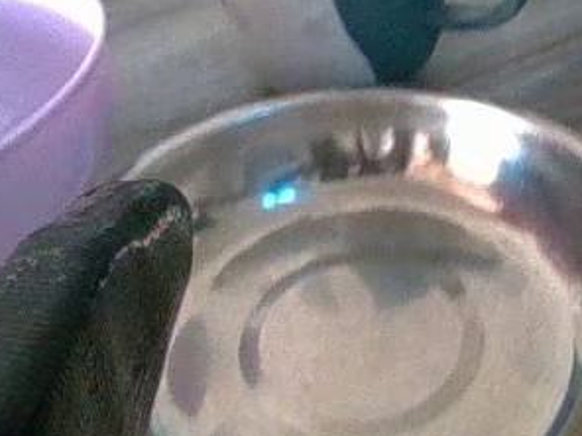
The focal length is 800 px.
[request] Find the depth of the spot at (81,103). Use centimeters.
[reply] approx. 19.0 centimeters
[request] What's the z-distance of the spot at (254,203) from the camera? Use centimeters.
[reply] approx. 21.8 centimeters
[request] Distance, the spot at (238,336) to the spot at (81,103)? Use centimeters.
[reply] approx. 6.7 centimeters
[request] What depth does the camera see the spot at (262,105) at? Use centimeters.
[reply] approx. 22.9 centimeters
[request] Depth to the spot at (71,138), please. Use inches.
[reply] approx. 7.5 inches
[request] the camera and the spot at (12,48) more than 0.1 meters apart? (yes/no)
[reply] yes
